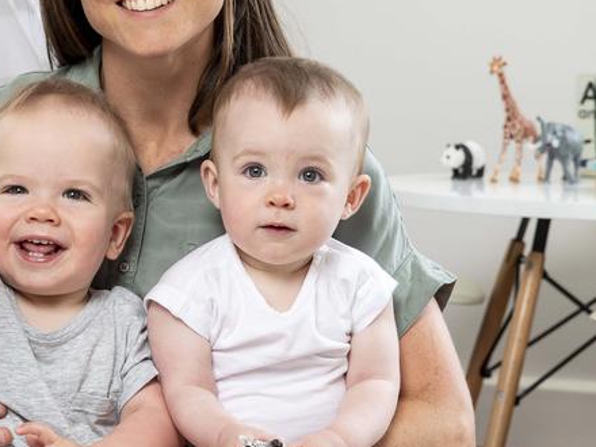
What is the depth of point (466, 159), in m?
3.016
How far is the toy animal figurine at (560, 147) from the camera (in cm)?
293.6
